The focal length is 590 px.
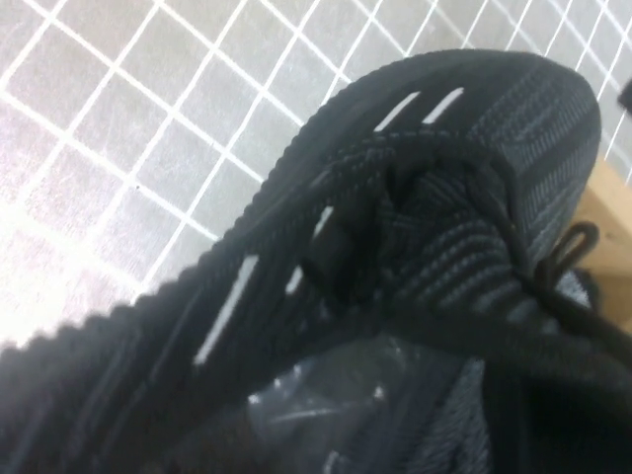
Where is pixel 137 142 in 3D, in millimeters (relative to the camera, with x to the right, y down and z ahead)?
(-97, -58, 340)

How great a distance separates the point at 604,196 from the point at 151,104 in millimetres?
285

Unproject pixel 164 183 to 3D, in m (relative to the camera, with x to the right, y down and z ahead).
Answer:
(-0.084, -0.036, 0.349)

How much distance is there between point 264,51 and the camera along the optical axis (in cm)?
38.2

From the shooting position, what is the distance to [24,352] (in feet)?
1.013

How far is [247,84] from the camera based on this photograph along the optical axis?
1.234 ft

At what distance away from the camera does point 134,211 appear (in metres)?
0.340

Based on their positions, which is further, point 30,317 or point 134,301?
point 134,301

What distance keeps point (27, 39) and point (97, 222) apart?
101mm

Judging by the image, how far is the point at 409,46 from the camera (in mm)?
446

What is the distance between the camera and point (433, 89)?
17.2 cm

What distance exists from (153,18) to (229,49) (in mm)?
48

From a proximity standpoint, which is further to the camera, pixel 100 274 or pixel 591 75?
pixel 591 75

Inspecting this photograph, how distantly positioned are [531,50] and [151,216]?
1.203 feet

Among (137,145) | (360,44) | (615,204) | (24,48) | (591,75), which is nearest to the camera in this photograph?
(24,48)

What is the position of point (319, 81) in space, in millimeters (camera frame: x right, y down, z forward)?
(8, -110, 404)

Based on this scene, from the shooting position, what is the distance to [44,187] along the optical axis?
1.034 feet

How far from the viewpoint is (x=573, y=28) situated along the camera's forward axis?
21.64 inches

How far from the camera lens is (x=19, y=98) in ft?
1.011

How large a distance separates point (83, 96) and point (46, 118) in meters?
0.023

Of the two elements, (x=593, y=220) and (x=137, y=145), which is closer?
(x=137, y=145)

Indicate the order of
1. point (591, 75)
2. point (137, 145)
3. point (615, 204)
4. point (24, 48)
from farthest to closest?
point (591, 75)
point (615, 204)
point (137, 145)
point (24, 48)

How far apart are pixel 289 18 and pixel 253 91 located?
5.7 cm
